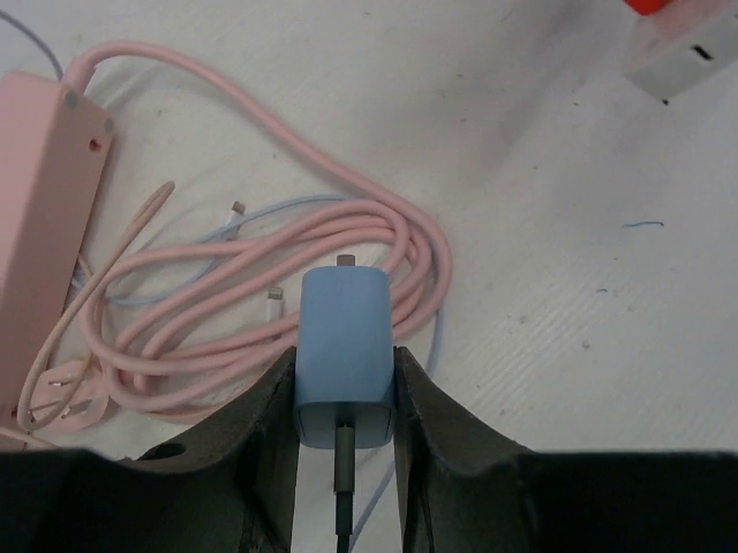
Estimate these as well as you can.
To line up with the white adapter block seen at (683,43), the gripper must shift right.
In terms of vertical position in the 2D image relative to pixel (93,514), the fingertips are further up.
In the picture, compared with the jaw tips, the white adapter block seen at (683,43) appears higher.
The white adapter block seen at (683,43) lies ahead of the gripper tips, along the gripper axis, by 6.0 centimeters.
